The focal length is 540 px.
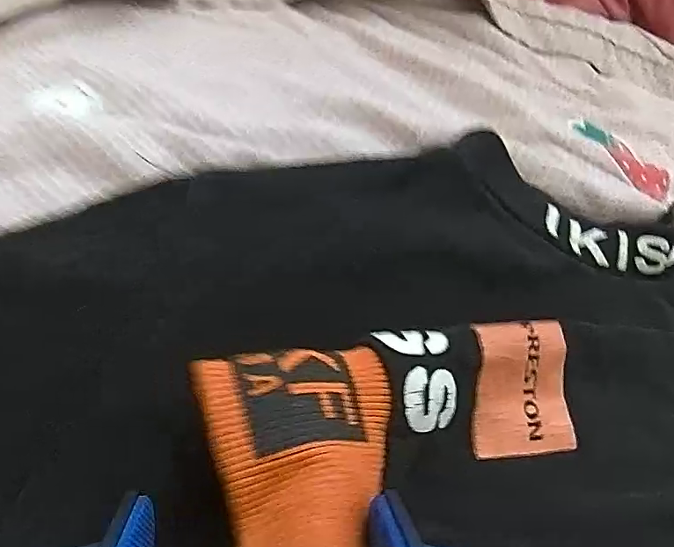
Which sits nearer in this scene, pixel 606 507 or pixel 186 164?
pixel 606 507

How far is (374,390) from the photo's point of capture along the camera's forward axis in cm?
14.1

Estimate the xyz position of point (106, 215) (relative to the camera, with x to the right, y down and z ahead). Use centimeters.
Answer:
(-7.8, -2.3, 17.6)

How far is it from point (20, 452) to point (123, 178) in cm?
11.5

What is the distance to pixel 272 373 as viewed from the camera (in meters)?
0.136

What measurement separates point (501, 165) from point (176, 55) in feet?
0.551

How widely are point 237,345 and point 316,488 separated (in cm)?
4.9

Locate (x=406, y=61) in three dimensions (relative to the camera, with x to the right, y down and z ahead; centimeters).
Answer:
(4.3, -12.4, 29.7)

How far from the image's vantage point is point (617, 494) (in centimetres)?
15.4

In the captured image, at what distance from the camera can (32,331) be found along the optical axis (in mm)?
141

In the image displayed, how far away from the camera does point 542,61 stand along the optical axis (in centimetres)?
35.8

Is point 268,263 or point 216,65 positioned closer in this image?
point 268,263

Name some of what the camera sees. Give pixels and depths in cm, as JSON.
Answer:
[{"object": "orange ribbed cuff", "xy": [299, 518], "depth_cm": 11.7}]

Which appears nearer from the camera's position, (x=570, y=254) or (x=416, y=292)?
(x=416, y=292)

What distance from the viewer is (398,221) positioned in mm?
194

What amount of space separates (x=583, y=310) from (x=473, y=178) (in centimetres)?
6.8

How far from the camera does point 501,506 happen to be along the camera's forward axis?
14.3 cm

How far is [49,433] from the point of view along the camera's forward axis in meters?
0.124
